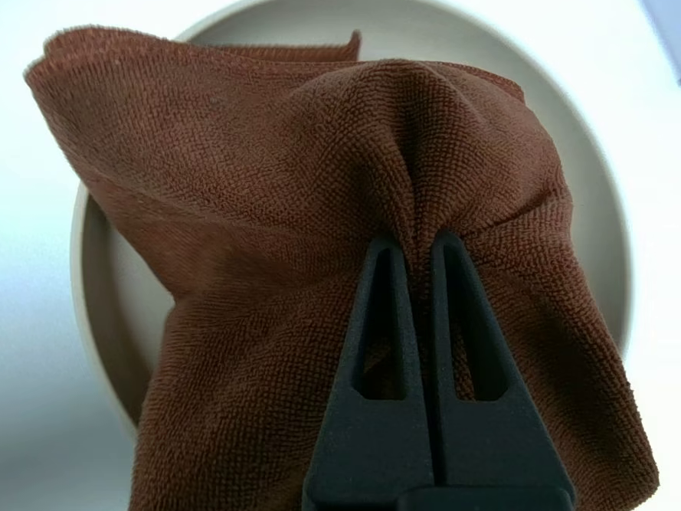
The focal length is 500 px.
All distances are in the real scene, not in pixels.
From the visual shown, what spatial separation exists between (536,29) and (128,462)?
312 millimetres

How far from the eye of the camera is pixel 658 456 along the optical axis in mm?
257

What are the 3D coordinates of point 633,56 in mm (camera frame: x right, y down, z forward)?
(191, -130, 317)

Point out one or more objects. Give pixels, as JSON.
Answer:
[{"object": "towel", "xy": [271, 185]}]

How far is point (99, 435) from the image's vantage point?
18.8 cm

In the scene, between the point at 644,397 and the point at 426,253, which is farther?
the point at 644,397

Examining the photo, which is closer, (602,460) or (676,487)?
(602,460)

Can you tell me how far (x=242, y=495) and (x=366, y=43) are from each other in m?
0.200

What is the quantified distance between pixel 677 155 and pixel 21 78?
1.169 ft

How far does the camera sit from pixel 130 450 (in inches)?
7.51

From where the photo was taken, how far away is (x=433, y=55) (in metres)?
0.246

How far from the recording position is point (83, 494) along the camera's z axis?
0.599ft

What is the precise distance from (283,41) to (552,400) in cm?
17.7

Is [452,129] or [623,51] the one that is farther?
[623,51]

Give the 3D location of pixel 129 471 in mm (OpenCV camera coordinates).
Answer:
(-79, 81, 189)

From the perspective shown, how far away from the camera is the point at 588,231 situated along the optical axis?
9.81 inches

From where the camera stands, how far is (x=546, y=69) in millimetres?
242

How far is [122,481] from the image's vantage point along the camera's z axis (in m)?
0.187
